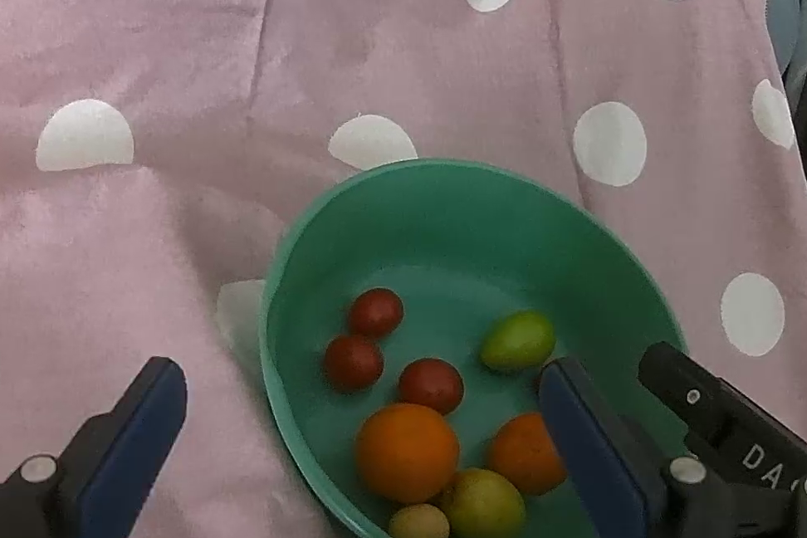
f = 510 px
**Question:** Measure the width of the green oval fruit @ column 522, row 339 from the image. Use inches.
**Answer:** approximately 1.1 in

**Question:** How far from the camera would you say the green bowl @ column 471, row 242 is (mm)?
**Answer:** approximately 286 mm

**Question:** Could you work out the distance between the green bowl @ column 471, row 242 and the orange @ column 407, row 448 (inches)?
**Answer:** approximately 5.1 in

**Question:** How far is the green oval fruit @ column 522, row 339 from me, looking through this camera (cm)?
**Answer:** approximately 25.5 cm

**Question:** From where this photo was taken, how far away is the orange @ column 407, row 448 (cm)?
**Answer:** approximately 19.3 cm

